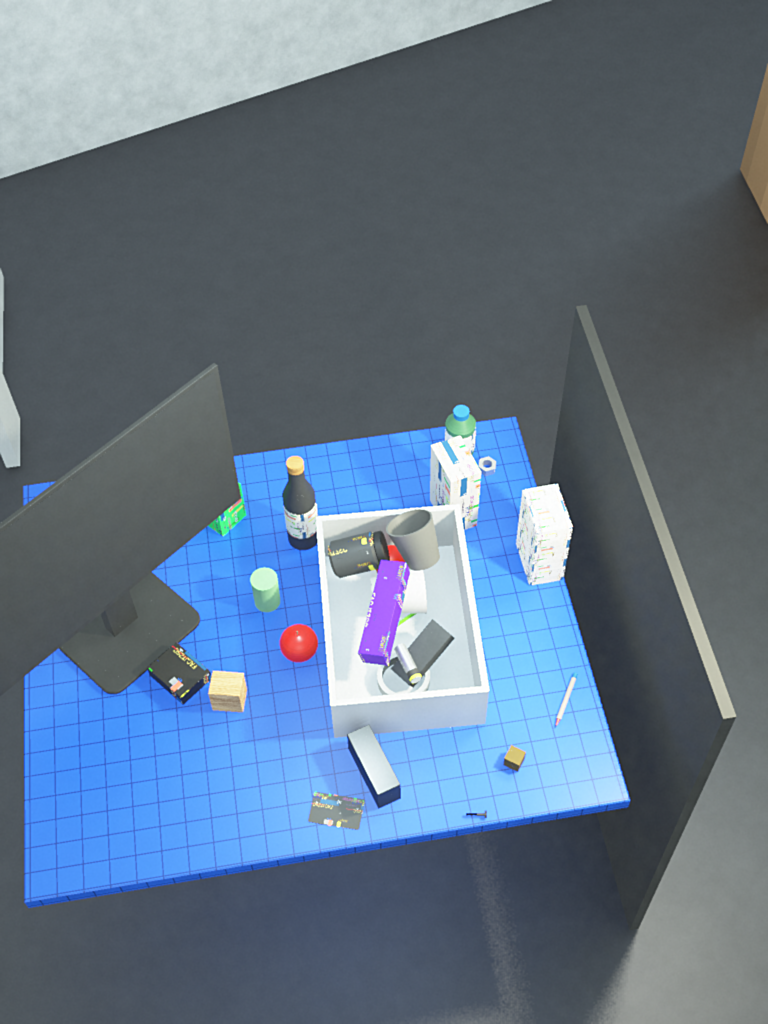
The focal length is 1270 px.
The 3D distance between the battery at (407, 663) and the jar at (358, 553) comes to 0.22 metres.
Seen from the camera, the battery at (407, 663) lies at a depth of 2.18 metres.
The camera depth at the cylinder at (265, 589) is 2.26 metres.
Between point (579, 824) and the box at (384, 613), the one that comes first in depth is the box at (384, 613).
Behind point (415, 682), at a greater camera distance, sits point (451, 285), by 1.61 metres.
Between the jar at (358, 553) and point (4, 817), the one lying at greater depth is point (4, 817).
Measured from the camera, point (393, 605) is 2.18 metres away.
